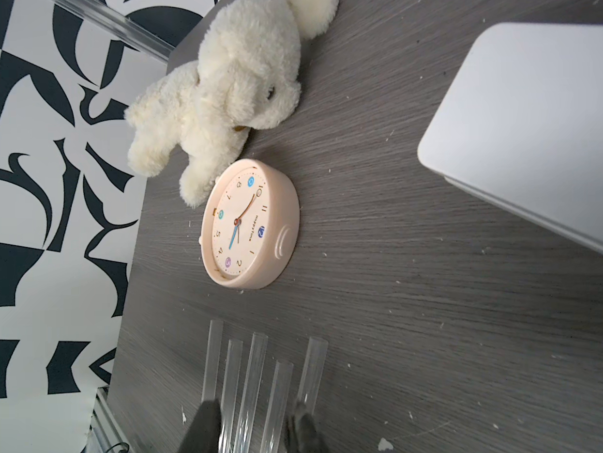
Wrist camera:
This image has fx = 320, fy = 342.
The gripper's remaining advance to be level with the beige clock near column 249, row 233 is 21.4 centimetres.
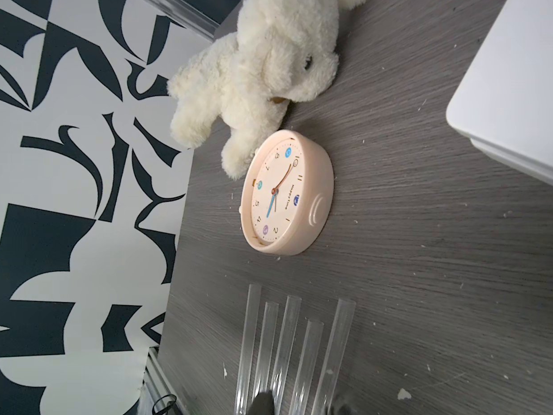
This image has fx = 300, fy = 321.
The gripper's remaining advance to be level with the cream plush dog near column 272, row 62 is 24.0 centimetres.
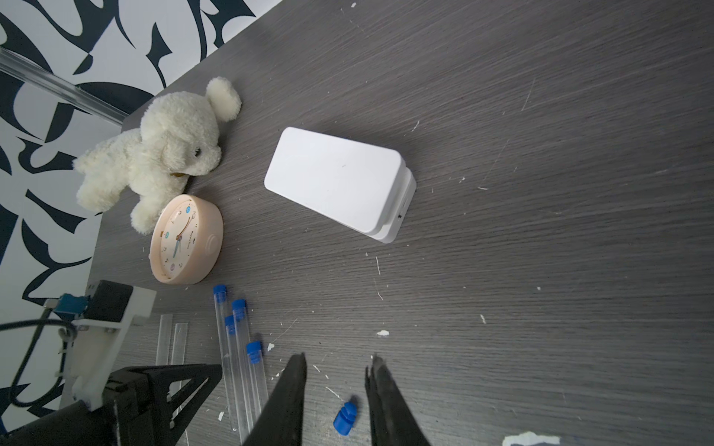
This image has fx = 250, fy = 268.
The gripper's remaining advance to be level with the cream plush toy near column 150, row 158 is 25.9 centimetres.
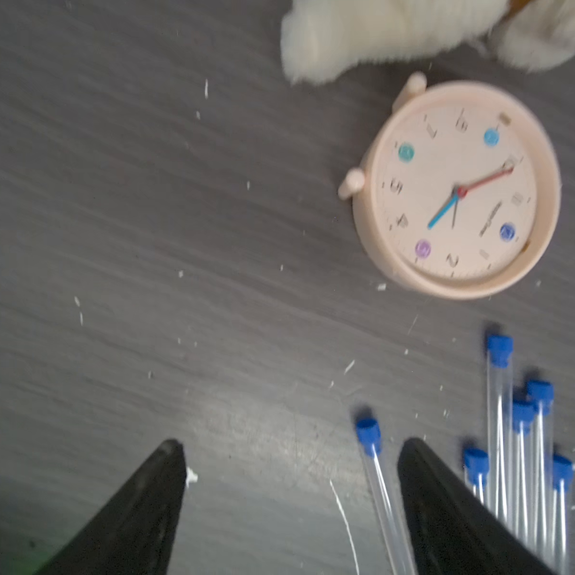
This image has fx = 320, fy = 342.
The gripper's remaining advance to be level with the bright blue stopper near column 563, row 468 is 8.2 centimetres.
